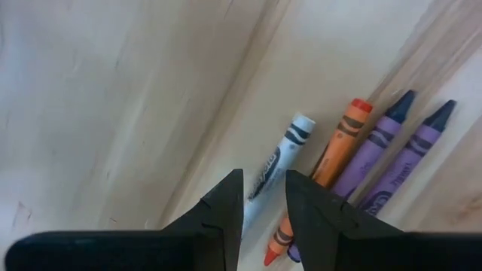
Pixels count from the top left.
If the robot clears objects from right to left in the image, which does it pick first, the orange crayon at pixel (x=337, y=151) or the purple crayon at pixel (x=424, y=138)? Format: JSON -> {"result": "the purple crayon"}
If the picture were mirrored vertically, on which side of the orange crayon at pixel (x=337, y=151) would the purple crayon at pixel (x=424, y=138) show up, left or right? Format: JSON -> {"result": "right"}
